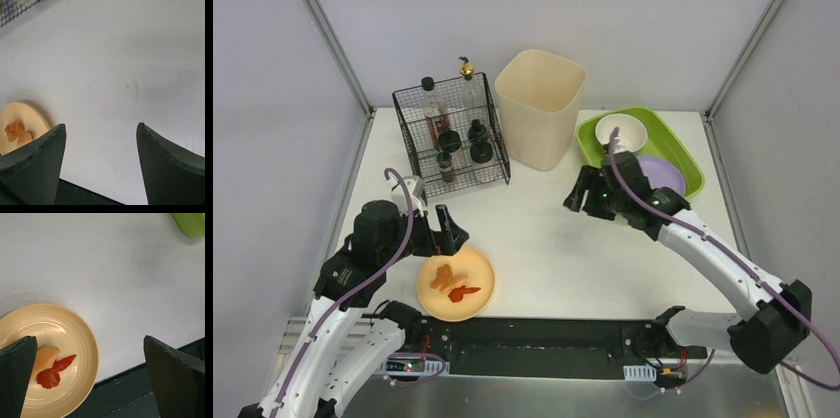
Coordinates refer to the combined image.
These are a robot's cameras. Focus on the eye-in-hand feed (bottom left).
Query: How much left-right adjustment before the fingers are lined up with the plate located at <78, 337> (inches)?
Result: left: 0.9 inches
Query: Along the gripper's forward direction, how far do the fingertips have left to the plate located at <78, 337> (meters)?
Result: 0.117 meters
